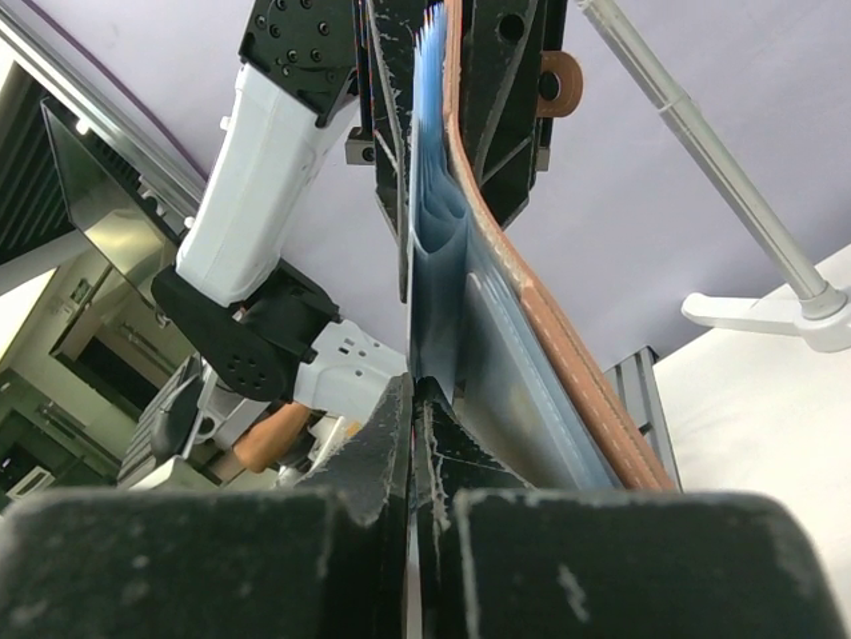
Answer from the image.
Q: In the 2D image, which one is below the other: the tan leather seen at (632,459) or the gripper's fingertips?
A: the tan leather seen at (632,459)
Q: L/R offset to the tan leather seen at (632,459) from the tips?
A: right: 3.3 centimeters
